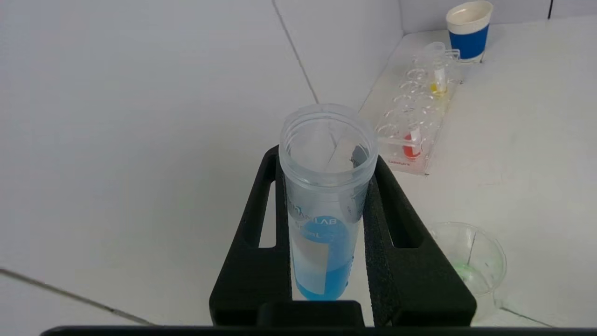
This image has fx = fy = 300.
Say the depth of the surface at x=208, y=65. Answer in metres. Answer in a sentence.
From the viewpoint of this photo, the surface at x=208, y=65 is 0.357 metres away.
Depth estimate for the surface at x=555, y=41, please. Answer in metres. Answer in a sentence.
Looking through the camera, the surface at x=555, y=41 is about 0.586 metres away.
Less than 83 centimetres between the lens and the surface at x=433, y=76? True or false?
true
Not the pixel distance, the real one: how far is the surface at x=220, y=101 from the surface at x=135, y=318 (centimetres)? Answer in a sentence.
Taking depth into account, the surface at x=220, y=101 and the surface at x=135, y=318 are 27.4 centimetres apart.
